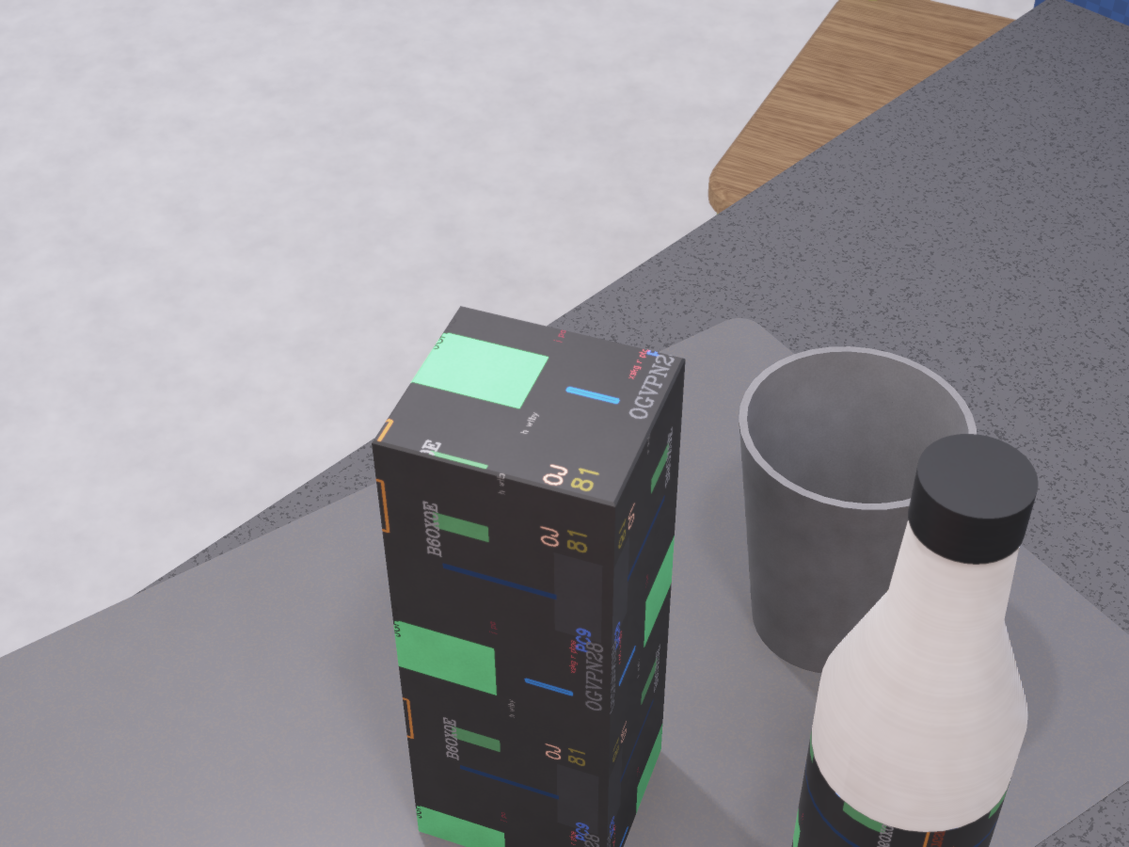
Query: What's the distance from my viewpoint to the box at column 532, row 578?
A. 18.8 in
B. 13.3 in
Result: A.
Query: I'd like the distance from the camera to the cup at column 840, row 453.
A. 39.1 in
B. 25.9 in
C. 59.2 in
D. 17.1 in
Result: B.
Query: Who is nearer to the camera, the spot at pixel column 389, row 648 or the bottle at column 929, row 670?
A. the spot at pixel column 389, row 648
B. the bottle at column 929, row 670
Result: B.
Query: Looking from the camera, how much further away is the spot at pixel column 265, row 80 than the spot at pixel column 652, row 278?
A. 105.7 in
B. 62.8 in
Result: B.
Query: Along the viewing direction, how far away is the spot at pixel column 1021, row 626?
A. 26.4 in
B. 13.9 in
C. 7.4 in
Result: A.
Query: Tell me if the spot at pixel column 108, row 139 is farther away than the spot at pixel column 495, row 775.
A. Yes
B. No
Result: A.
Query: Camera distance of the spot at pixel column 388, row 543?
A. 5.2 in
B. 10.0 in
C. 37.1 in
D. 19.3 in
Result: D.
